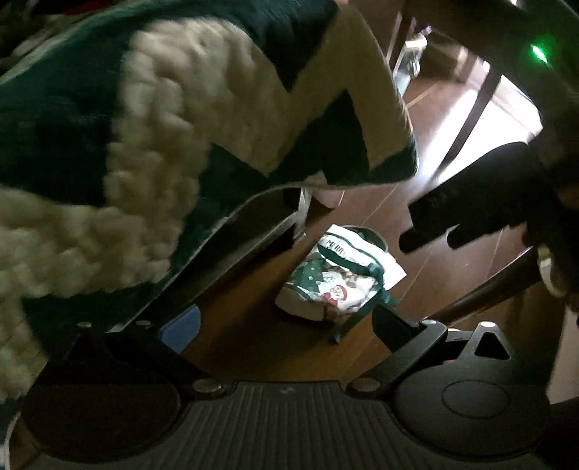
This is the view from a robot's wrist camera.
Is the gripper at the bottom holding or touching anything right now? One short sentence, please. No, its jaws are open and nothing is between the pads.
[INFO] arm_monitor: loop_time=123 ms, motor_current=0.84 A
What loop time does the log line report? The reported loop time is 123 ms.
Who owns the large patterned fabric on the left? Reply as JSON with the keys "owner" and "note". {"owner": null, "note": "The photo doesn't show who owns it, so I can't tell."}
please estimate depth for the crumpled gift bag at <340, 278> ~415 mm
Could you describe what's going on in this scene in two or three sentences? A black gripper with blue pads is pointed toward a crumpled, printed item in white, green and red lying on a brown wooden floor. A large green and cream surface fills the left side, and a black device with a small green light reaches in from the right.
